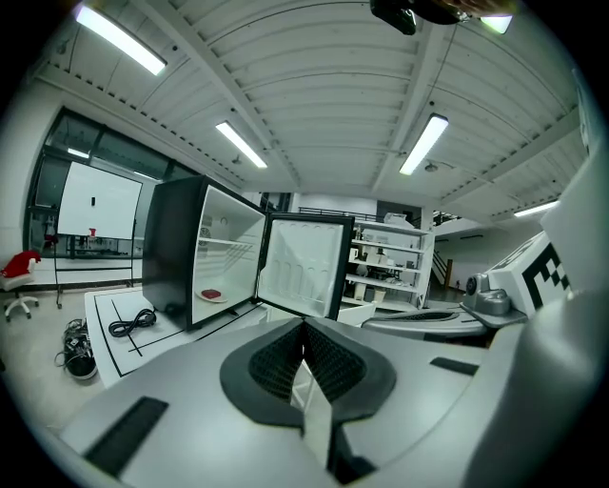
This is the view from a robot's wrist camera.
Q1. Distance, the spot at pixel (296, 146) to the spot at pixel (298, 189), in centimetres?
A1. 146 cm

Q2. Which one's nearer, the spot at pixel (261, 179) or the spot at pixel (313, 143)?
A2. the spot at pixel (313, 143)

Q3. By what amount is the spot at pixel (416, 186) deeper than the spot at pixel (411, 328), in centimetres?
A3. 258 cm

